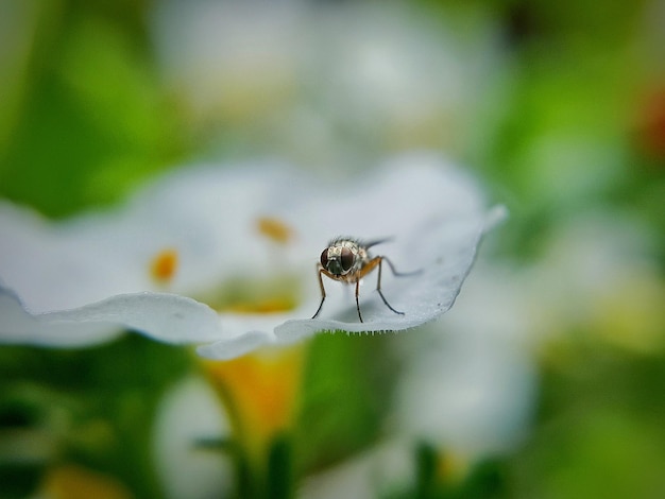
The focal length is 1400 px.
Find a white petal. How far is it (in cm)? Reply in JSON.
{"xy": [415, 290], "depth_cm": 7.3}
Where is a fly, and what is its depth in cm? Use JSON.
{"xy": [353, 267], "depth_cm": 7.7}
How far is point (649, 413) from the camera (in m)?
0.105
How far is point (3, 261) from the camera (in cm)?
8.0
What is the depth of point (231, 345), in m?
0.068
